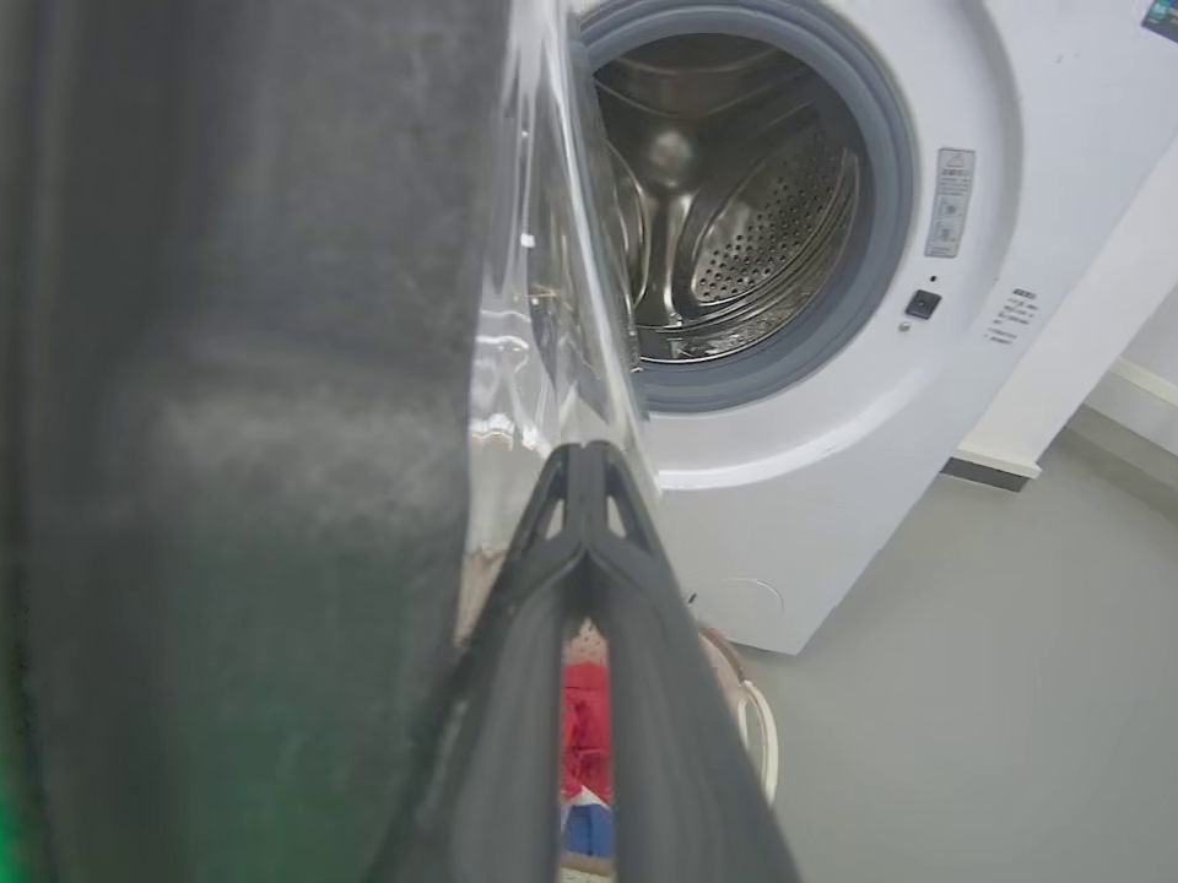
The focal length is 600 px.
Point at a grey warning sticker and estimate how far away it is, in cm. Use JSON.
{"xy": [957, 161], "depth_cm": 44.2}
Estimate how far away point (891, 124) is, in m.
0.430
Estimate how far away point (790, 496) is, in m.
0.604
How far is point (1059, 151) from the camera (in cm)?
41.4
